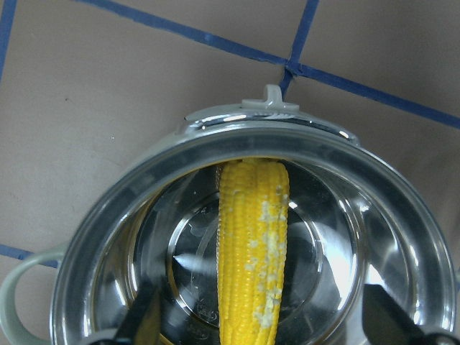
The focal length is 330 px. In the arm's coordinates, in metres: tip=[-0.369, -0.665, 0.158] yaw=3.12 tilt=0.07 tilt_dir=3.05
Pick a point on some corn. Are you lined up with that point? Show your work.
Corn: at (254, 183)
Where the gripper would land: (244, 246)
Gap right in the image: about 0.008 m
Gap up in the image: about 0.043 m
Image right, in the arm's axes = (cos(yaw), sin(yaw)) = (cos(3.12), sin(3.12)) = (-1.000, 0.022)
Image up, in the arm's axes = (-sin(yaw), cos(yaw)) = (-0.022, -1.000)
Move = gap right * image right + gap up * image up = 0.008 * (-1.000, 0.022) + 0.043 * (-0.022, -1.000) = (-0.009, -0.043) m
Target = tip + move = (-0.369, -0.665) + (-0.009, -0.043) = (-0.378, -0.708) m
Length of the move = sqrt((-0.009)^2 + (-0.043)^2) = 0.044 m
Lined up (within 0.02 m)? 0.044 >= 0.02, so no
